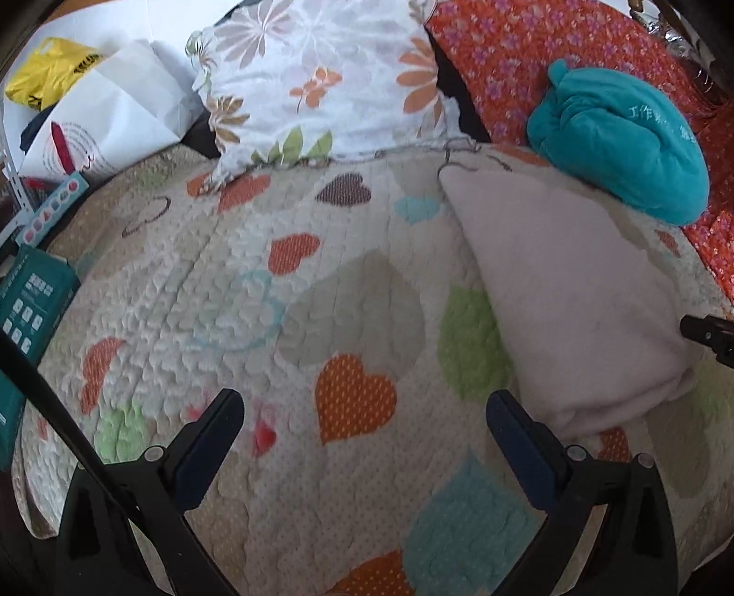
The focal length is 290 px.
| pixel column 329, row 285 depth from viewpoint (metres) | 0.24 |
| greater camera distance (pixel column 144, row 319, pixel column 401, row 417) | pixel column 144, row 319 |
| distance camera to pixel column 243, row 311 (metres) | 0.23 |
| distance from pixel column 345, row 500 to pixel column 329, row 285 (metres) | 0.17 |
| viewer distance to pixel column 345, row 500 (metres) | 0.13 |
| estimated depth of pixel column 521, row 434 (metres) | 0.07 |
